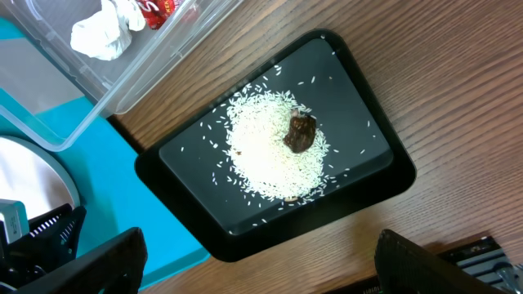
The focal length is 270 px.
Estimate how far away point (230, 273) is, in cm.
43.4
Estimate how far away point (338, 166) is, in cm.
31.3
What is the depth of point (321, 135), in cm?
30.0
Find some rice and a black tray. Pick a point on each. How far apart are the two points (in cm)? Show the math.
Rice: at (279, 172), depth: about 33.0 cm
Black tray: at (176, 172), depth: about 35.6 cm
Difference in the image plane: about 13.5 cm
Depth difference = 35.6 - 33.0 = 2.6 cm
Straight-line distance = sqrt(difference in the image plane^2 + depth difference^2) = sqrt(13.5^2 + 2.6^2) = 13.7 cm
